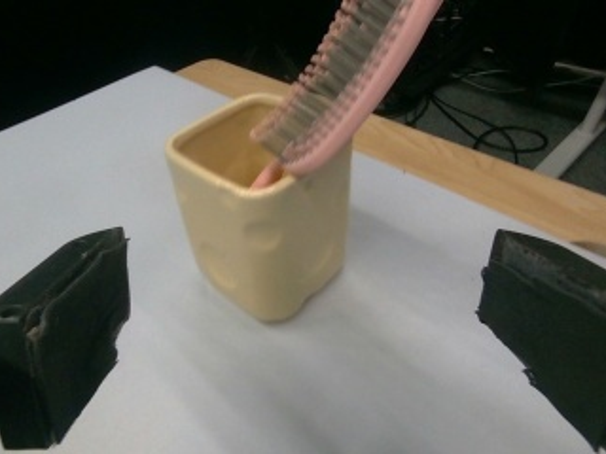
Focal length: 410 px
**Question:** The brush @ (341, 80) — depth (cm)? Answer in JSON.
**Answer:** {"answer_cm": 16.0}

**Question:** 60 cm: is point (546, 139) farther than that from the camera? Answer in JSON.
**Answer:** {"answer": true}

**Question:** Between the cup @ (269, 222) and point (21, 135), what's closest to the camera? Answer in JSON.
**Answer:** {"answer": "cup @ (269, 222)"}

